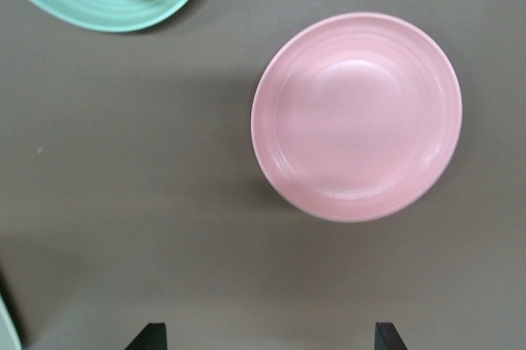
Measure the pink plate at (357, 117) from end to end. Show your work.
Physical span ≈ 19.7 cm
Endpoints: (251, 117), (461, 117)
Apparent span = 461 − 251 = 210 px
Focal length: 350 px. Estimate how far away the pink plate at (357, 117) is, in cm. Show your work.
Distance = focal length × physical span ÷ apparent span = 350 × 19.7 ÷ 210 = 32.8 cm
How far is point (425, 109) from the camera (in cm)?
34.0
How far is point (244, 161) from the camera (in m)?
0.373
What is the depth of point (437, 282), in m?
0.439
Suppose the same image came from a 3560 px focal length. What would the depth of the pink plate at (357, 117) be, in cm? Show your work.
Distance = focal length × physical span ÷ apparent span = 3560 × 19.7 ÷ 210 = 334.0 cm
